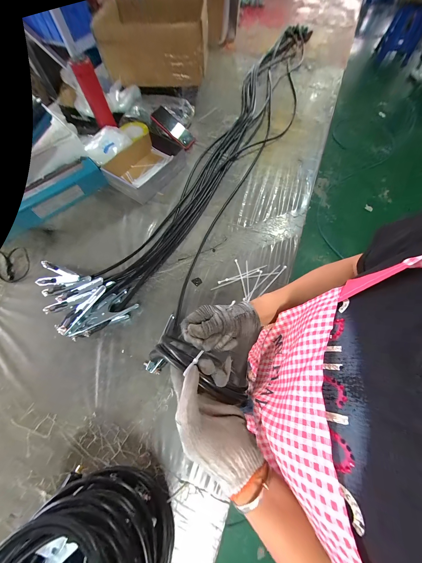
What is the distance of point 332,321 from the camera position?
209mm

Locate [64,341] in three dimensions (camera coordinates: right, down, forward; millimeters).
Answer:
(-362, 148, 495)

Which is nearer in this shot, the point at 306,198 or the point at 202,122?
the point at 306,198

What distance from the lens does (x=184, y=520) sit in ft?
1.19

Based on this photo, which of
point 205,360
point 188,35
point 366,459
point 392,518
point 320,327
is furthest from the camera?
point 188,35

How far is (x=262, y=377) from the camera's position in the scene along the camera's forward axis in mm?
302

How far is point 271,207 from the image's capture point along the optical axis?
656 millimetres

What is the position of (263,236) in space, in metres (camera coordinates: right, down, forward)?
(0.161, -0.138, 0.611)

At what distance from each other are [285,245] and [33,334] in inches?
28.10

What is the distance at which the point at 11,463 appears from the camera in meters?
0.39

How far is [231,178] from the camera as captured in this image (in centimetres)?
71.6

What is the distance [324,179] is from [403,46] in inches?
46.47

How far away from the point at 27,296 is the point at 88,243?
0.689 ft

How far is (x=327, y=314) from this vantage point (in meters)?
0.22

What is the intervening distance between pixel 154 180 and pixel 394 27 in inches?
91.68

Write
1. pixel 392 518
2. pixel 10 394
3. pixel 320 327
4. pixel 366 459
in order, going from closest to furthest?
pixel 392 518 → pixel 366 459 → pixel 320 327 → pixel 10 394

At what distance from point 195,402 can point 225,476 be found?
0.242 ft

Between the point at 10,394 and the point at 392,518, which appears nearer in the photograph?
the point at 392,518

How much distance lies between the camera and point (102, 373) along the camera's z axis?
18.10 inches

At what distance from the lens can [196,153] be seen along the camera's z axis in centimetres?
77.2

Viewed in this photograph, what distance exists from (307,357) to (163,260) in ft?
1.50

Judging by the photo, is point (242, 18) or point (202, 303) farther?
point (242, 18)

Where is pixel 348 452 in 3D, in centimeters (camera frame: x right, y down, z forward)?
(10.5, 13.0, 15.3)
